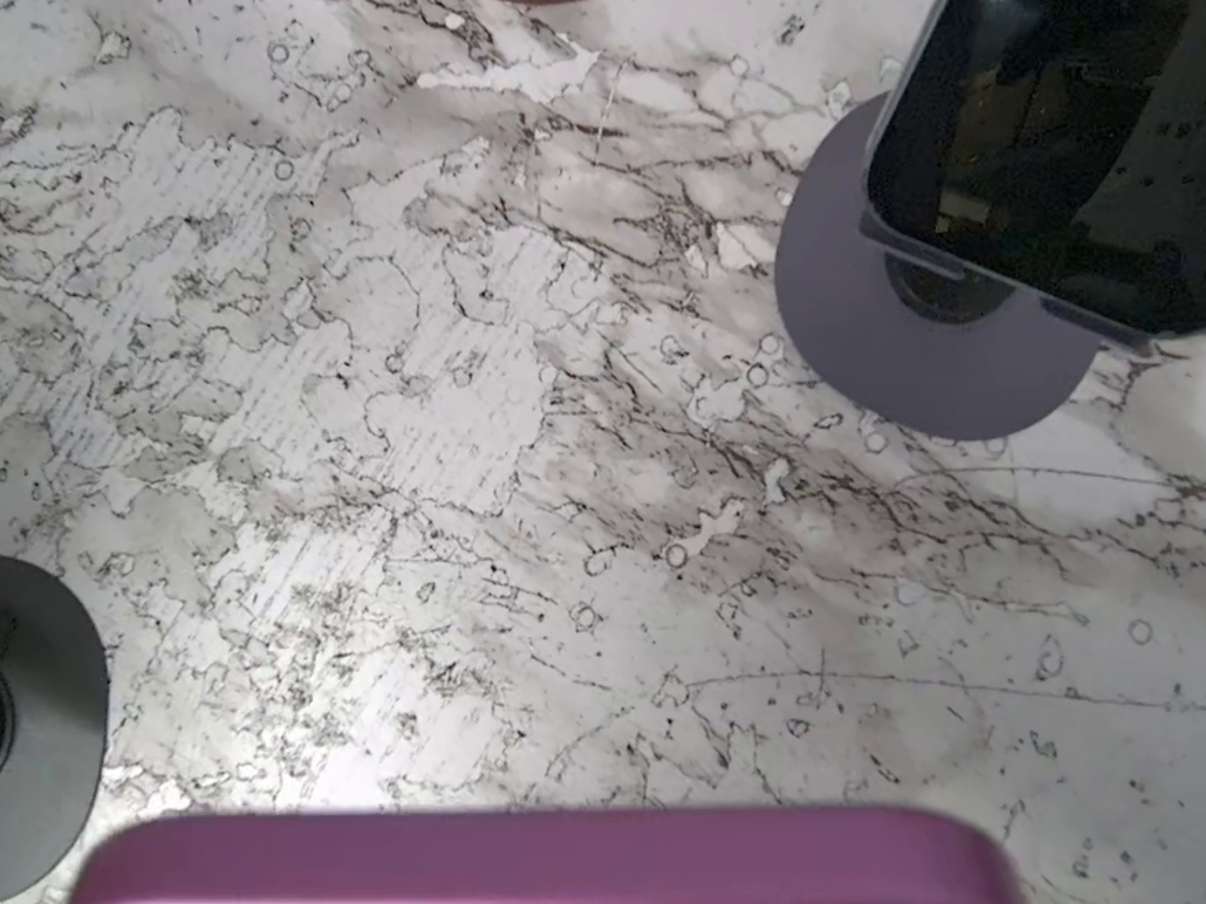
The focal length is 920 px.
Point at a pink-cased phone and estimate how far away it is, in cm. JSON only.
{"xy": [190, 863], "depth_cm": 6.4}
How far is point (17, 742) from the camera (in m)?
0.233
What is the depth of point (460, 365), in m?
0.238
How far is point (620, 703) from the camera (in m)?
0.227
